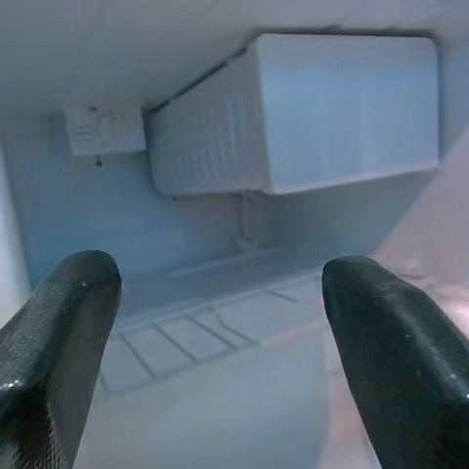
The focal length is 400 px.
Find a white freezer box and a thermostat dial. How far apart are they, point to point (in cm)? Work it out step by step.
White freezer box: at (305, 112), depth ≈ 28.8 cm
Thermostat dial: at (105, 130), depth ≈ 42.5 cm
Gap across the image ≈ 17.7 cm
Depth gap = 42.5 - 28.8 = 13.7 cm
Total distance = √(gap across the image² + depth gap²) = √(17.7² + 13.7²) = 22.4 cm
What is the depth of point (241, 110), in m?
0.29
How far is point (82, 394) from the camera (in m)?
0.08
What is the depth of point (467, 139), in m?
0.30
